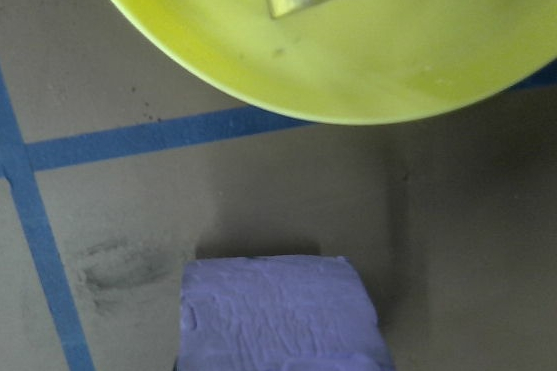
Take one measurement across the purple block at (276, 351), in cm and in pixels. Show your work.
True size ≈ 5.6 cm
Opposite edges: (180, 351), (387, 351)
Apparent size = 387 - 180 = 207 px
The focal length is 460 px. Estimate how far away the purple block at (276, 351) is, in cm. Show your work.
Depth = focal length · true size / apparent size = 460 · 5.6 / 207 = 12.4 cm
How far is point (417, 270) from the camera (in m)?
0.182
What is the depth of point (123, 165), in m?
0.164
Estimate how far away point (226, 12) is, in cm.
14.6
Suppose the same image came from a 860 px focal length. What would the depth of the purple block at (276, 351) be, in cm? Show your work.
Depth = focal length · true size / apparent size = 860 · 5.6 / 207 = 23.3 cm
